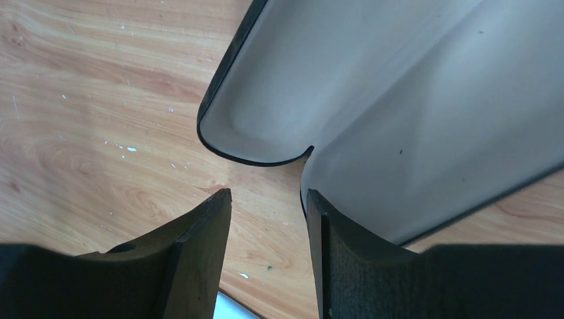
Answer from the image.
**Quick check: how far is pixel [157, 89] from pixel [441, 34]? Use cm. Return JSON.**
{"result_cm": 15.7}

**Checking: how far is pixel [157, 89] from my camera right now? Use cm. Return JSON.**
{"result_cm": 18.0}

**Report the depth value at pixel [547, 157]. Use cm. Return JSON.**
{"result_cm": 11.5}

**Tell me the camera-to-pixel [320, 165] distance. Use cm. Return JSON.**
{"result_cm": 14.8}

